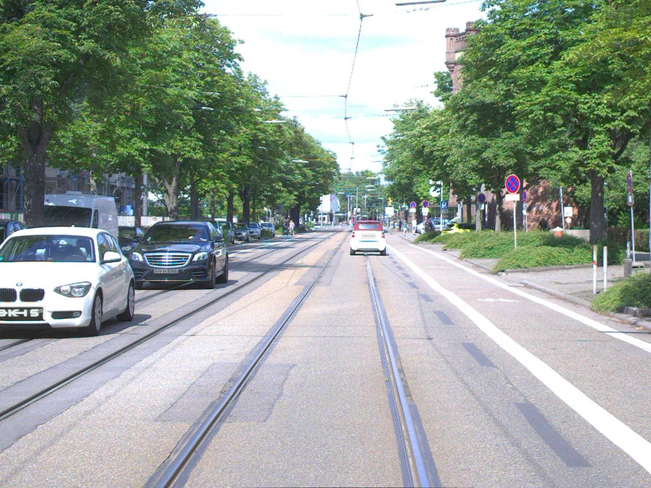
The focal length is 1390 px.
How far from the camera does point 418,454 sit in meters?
9.24

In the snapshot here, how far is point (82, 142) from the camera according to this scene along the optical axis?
46785 millimetres

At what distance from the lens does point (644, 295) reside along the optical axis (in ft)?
77.8

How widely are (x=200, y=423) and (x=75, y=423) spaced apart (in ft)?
3.02

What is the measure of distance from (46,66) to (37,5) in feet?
17.6

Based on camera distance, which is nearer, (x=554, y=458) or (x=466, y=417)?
(x=554, y=458)

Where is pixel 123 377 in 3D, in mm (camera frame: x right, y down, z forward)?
(-1920, 1263, 13320)

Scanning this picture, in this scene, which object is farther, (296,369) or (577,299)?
(577,299)

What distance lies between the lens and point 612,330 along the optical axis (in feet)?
66.7

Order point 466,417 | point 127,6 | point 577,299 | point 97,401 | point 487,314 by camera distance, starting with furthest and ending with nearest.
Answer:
point 127,6
point 577,299
point 487,314
point 97,401
point 466,417

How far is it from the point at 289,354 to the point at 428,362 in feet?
5.70

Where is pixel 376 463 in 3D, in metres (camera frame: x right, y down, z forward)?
(0.32, 1.35, 8.63)

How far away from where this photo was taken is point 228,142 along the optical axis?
78098mm

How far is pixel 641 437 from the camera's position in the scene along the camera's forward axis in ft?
32.7

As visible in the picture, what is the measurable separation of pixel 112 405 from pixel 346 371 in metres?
3.23

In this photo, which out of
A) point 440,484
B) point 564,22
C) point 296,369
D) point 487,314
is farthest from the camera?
point 564,22

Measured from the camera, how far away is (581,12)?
43.0 metres

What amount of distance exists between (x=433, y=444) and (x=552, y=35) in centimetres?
3533

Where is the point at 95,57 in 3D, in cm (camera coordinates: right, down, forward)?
(-700, -563, 4254)

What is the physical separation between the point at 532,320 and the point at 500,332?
2.61 meters

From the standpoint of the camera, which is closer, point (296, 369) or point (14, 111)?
point (296, 369)

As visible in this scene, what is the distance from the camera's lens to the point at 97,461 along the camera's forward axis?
872 cm

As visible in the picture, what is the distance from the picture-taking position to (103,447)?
918 centimetres
